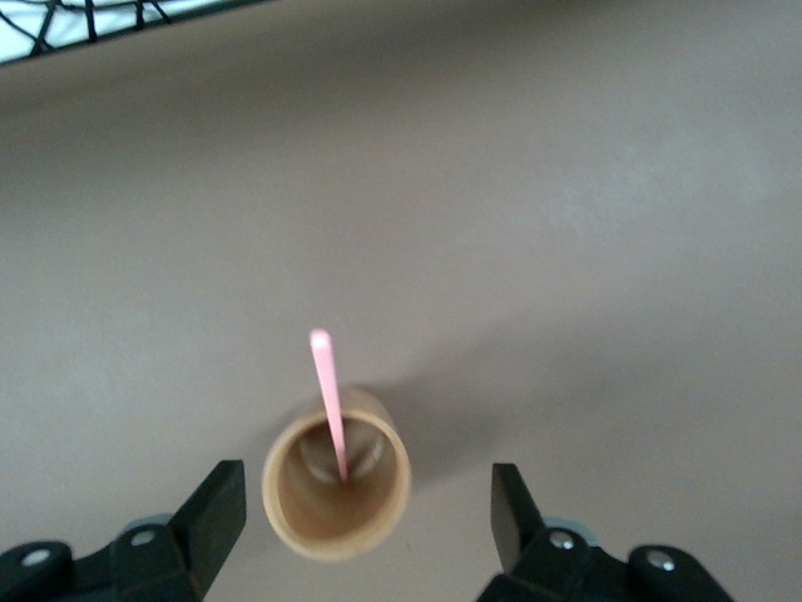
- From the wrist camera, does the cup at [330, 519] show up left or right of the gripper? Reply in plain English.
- In the photo, the cup is found to the left of the gripper.
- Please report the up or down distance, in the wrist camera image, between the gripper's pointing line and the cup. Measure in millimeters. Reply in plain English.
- Relative to where the jaws point in the wrist view, the cup is 95mm down.
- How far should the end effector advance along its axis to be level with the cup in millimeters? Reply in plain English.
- The cup lies ahead of the gripper tips, along the gripper axis, by 135mm.
